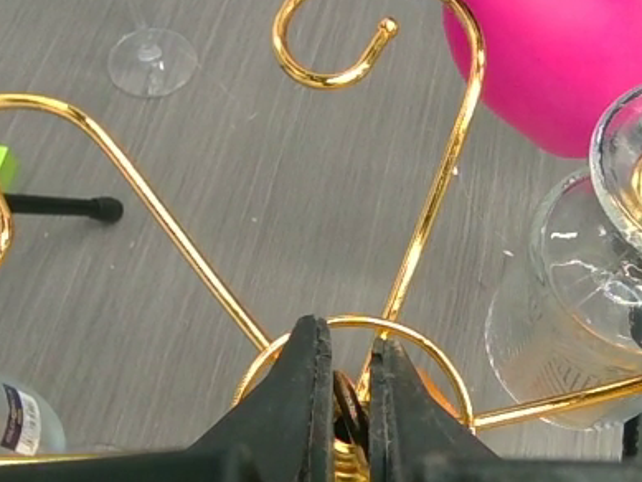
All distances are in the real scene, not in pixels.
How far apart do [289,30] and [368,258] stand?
230mm

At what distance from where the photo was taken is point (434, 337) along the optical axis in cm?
50.5

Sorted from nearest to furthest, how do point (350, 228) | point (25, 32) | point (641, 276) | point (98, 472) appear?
point (98, 472) → point (641, 276) → point (350, 228) → point (25, 32)

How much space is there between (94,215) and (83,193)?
0.042 metres

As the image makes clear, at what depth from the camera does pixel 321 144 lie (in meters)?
0.581

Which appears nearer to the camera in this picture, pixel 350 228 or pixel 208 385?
pixel 208 385

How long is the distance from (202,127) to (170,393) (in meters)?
0.218

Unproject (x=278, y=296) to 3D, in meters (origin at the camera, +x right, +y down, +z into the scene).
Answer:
(-0.030, 0.040, 0.521)

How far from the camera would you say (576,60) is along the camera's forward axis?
0.887ft

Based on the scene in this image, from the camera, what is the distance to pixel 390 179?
1.855ft

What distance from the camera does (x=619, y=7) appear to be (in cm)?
27.0

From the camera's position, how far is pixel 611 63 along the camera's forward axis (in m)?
0.271

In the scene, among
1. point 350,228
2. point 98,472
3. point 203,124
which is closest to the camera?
point 98,472

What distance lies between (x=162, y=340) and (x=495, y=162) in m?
0.292

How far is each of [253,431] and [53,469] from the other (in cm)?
5.6

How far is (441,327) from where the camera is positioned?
0.508 m

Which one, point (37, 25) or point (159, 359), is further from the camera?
point (37, 25)

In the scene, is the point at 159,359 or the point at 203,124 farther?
the point at 203,124

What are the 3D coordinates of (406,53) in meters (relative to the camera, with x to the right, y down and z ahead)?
(0.076, -0.163, 0.623)

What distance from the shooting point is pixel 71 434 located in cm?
47.7

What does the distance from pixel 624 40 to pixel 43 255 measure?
1.395 ft

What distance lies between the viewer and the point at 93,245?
54.0 centimetres

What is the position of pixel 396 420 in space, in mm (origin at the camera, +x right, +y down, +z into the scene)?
(10, 24, 93)
